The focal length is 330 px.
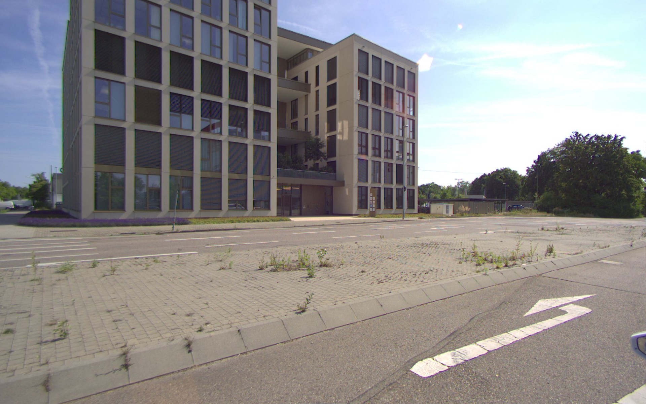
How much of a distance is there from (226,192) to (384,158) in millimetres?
24280

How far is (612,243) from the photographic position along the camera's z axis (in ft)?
36.8

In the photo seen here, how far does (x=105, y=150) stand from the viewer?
26133 millimetres

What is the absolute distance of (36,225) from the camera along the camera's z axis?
67.1ft

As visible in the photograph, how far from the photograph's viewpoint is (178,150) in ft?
97.3

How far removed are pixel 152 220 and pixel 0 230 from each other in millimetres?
8027

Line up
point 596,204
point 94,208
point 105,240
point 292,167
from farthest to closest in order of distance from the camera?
point 596,204 > point 292,167 > point 94,208 > point 105,240

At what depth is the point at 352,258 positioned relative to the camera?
749cm

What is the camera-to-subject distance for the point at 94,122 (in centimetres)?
2563

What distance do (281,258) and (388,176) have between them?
43891 millimetres

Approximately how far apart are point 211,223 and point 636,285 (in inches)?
930

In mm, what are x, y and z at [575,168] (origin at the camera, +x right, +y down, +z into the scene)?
(46306, -6382, 61314)

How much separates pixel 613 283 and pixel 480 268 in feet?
8.32

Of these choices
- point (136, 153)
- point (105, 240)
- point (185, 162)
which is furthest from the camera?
point (185, 162)

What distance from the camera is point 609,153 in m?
56.5

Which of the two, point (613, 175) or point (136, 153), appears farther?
point (613, 175)

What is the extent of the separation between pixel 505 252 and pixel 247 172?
28657mm

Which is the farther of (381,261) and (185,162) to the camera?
(185,162)

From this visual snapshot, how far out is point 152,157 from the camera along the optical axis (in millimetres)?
28320

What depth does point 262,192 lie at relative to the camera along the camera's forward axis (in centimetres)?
3520

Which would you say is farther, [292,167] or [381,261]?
[292,167]

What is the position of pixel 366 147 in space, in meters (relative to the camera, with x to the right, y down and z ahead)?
(5.58, -7.46, 45.29)

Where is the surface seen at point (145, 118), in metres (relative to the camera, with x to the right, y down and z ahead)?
(-15.17, -6.99, 27.95)
